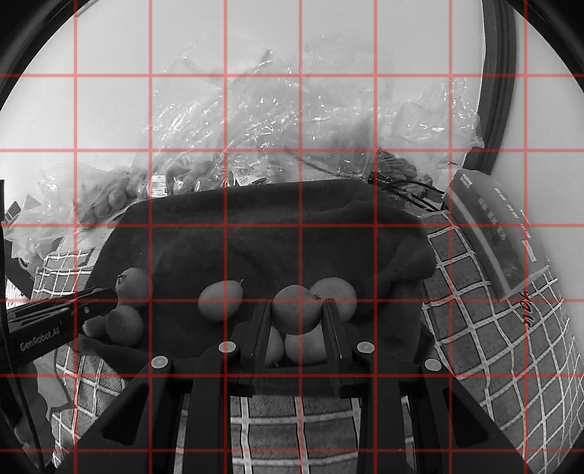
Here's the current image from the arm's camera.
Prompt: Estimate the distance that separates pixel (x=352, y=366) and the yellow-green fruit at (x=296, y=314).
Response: A straight line from pixel (x=352, y=366) to the yellow-green fruit at (x=296, y=314) would be 0.046m long.

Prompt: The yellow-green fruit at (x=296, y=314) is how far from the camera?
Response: Looking through the camera, the yellow-green fruit at (x=296, y=314) is about 0.111m away.

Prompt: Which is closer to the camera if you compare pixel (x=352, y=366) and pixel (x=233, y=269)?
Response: Of pixel (x=352, y=366) and pixel (x=233, y=269), the camera is closer to pixel (x=352, y=366).

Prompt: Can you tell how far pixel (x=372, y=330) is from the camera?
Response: Pixel (x=372, y=330) appears at a camera distance of 0.161m.

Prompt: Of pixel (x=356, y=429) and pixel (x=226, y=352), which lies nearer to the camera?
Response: Of pixel (x=356, y=429) and pixel (x=226, y=352), the one in front from the camera's view is pixel (x=226, y=352).

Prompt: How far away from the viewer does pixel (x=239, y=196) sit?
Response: Pixel (x=239, y=196) lies at roughly 0.263m from the camera.

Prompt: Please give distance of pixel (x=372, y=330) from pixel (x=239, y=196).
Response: The estimated distance from pixel (x=239, y=196) to pixel (x=372, y=330) is 0.208m.

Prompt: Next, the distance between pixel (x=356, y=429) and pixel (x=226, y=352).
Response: From pixel (x=356, y=429) to pixel (x=226, y=352) it is 0.126m.

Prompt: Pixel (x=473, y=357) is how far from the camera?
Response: The distance from the camera to pixel (x=473, y=357) is 0.134m.

